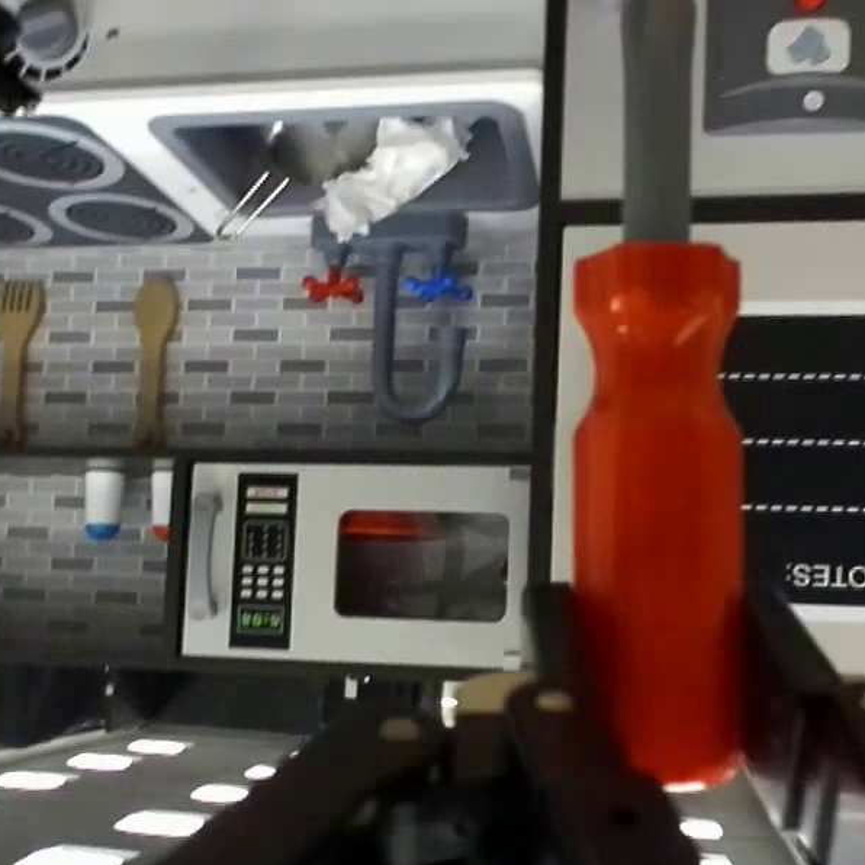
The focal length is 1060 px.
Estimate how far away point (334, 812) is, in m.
0.104
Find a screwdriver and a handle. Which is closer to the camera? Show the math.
Screwdriver: at (659, 469), depth ≈ 15.8 cm
Handle: at (201, 600), depth ≈ 85.0 cm
Comparison: 15.8 < 85.0
Closer to the camera: screwdriver
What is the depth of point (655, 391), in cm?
16.1
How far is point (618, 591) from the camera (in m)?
0.157
